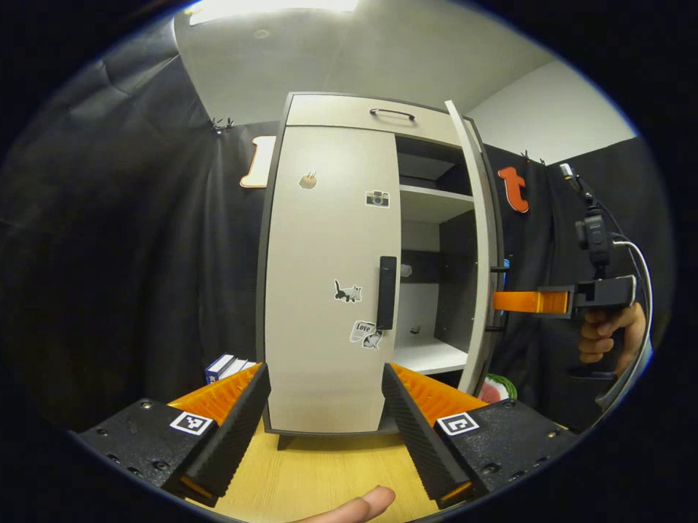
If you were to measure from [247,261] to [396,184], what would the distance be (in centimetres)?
66.9

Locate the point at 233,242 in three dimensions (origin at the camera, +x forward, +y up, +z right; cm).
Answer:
(85.4, 9.1, -46.7)

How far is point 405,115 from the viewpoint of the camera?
49.0 centimetres

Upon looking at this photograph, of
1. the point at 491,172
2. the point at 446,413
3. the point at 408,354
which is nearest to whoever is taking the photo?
the point at 446,413

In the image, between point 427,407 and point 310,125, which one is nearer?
point 427,407

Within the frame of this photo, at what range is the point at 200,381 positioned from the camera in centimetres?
72.6

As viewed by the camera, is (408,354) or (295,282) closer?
(295,282)

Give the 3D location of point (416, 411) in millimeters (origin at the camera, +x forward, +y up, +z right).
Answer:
(83, -78, 33)

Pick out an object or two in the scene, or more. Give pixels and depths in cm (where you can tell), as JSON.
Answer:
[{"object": "table", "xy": [313, 472]}, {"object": "beige shoe cabinet", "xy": [328, 240], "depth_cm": 43.1}]

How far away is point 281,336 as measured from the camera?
0.41 meters

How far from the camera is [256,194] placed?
2.885 ft

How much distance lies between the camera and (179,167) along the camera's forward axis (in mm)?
620

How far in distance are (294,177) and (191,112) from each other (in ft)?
2.22

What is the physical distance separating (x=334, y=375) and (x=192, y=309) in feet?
2.27

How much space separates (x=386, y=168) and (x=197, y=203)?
0.78m

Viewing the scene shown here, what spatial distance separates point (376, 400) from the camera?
42.4cm

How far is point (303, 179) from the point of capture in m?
0.43

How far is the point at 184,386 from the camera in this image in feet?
2.04
